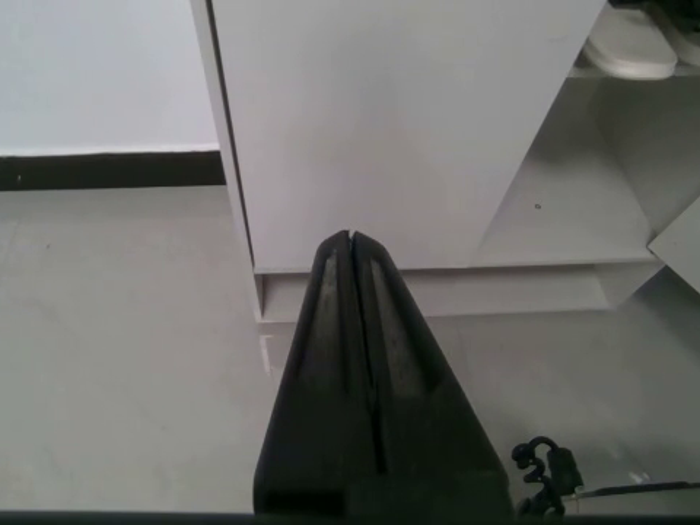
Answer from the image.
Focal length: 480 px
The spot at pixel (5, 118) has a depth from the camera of 58 cm.
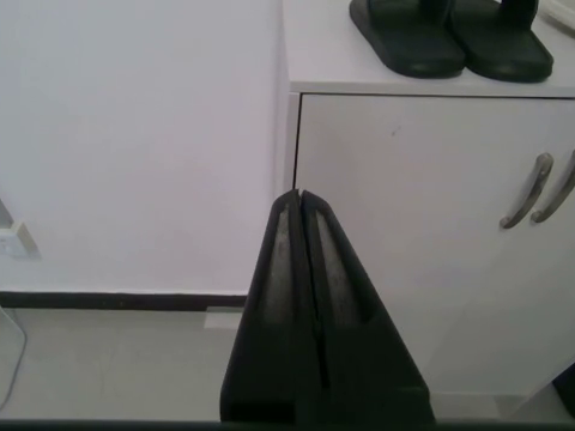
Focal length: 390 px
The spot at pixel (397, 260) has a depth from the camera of 42 cm.
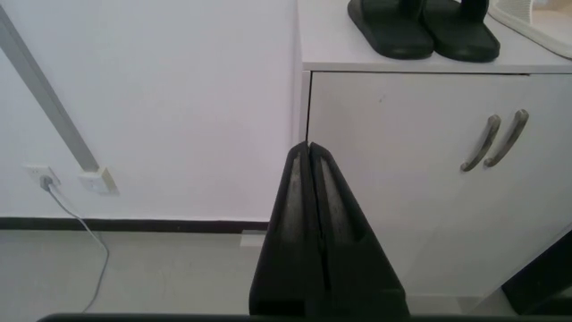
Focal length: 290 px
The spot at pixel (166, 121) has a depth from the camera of 64 cm.
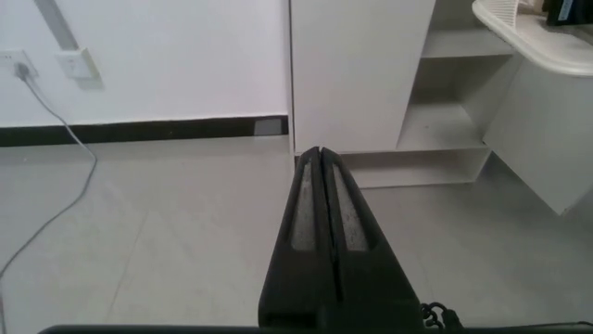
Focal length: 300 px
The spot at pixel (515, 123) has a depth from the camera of 60 cm.
